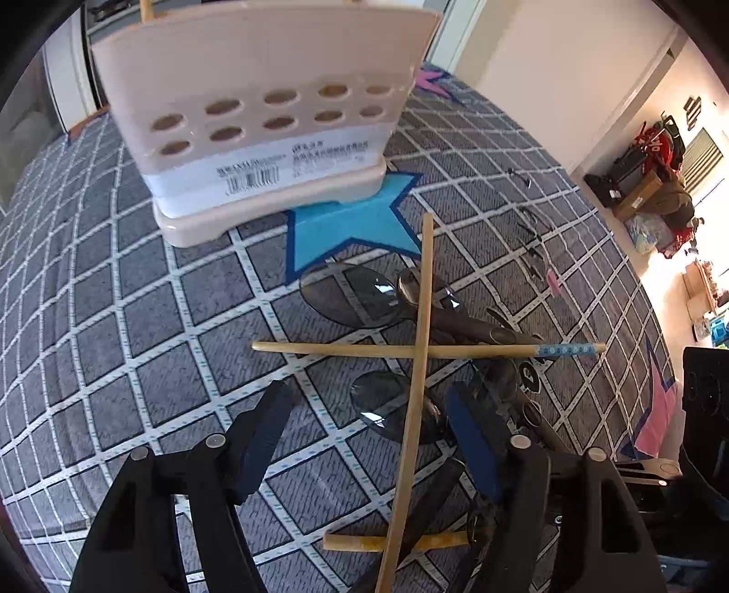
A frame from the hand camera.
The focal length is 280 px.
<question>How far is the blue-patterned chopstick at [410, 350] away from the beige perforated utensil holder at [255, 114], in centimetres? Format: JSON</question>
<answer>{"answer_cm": 13.3}</answer>
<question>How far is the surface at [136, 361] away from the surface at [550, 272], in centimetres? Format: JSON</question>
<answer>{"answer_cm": 29.6}</answer>
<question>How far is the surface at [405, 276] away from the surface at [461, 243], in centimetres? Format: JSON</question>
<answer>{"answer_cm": 5.6}</answer>
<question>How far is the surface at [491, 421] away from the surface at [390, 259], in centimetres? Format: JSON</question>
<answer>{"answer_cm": 11.1}</answer>
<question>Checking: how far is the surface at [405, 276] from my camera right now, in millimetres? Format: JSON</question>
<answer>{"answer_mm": 161}</answer>
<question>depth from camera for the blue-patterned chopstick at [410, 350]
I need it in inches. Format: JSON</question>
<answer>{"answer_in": 5.4}</answer>
